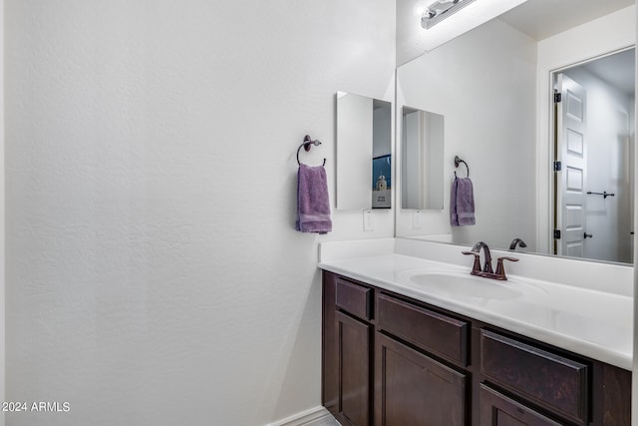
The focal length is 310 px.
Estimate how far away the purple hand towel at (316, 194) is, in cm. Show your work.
Edges: (315, 166), (313, 233)
True size ~ 34.3 cm
Size in pixels = sqrt((315 - 313)**2 + (233 - 166)**2) = 67 px
Depth = focal length * true size / size in pixels = 310 * 34.3 / 67 = 158.7 cm
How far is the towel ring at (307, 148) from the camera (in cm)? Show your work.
Edges: (305, 135), (325, 165)
True size ~ 18.9 cm
Size in pixels = sqrt((325 - 305)**2 + (165 - 135)**2) = 36 px
Depth = focal length * true size / size in pixels = 310 * 18.9 / 36 = 162.8 cm
